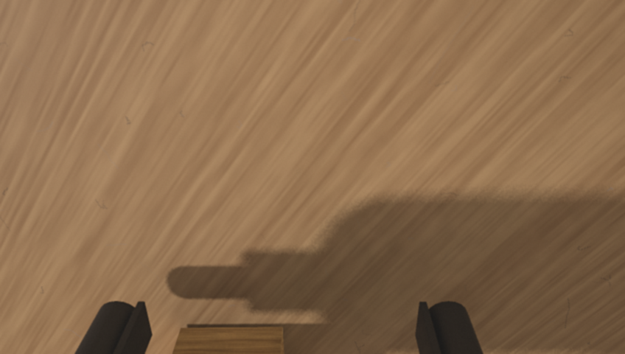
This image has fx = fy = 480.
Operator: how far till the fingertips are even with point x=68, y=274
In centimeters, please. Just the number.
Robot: 1.4
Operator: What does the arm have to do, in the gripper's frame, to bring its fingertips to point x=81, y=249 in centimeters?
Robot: 5.7 left, 1.2 up, 1.4 forward
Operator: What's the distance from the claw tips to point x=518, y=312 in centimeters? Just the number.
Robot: 7.3
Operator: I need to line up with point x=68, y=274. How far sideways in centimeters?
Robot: 6.3 left
